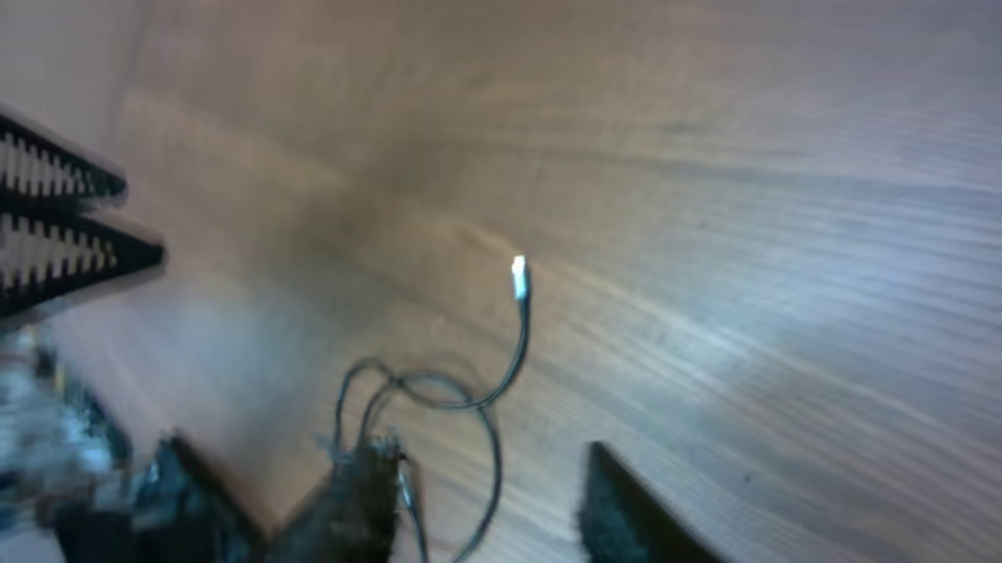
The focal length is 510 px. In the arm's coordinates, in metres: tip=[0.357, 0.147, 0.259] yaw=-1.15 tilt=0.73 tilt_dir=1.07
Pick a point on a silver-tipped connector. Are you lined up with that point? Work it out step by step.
Silver-tipped connector: pixel (520, 276)
Going straight down, the gripper lands at: (692, 380)
Error right in the picture: about -0.125 m
Error up in the picture: about 0.076 m
Picture right, in the arm's axes = (cos(yaw), sin(yaw)) = (cos(-1.15), sin(-1.15)) = (0.408, -0.913)
Picture up, in the arm's axes = (-sin(yaw), cos(yaw)) = (0.913, 0.408)
Move = error right * picture right + error up * picture up = -0.125 * (0.408, -0.913) + 0.076 * (0.913, 0.408) = (0.018, 0.145) m
New position = tip + move = (0.357, 0.147) + (0.018, 0.145) = (0.375, 0.292) m
Length of the move = sqrt(0.018^2 + 0.145^2) = 0.146 m
Lined up (within 0.02 m)? 0.146 >= 0.02, so no
